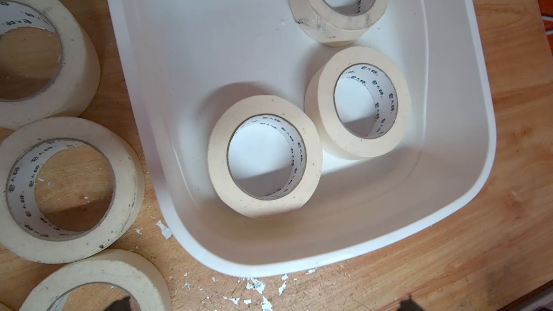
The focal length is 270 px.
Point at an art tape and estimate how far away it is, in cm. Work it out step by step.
Location: (30, 236)
Endpoints: (36, 121), (87, 256)
Apparent span = √((87 - 36)² + (256 - 121)²) = 144 px
Physical span ≈ 11.3 cm
Distance = focal length × physical span / apparent span = 270 × 11.3 / 144 = 21.2 cm
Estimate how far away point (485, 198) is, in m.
0.369
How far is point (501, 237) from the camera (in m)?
0.372
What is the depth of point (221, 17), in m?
0.297
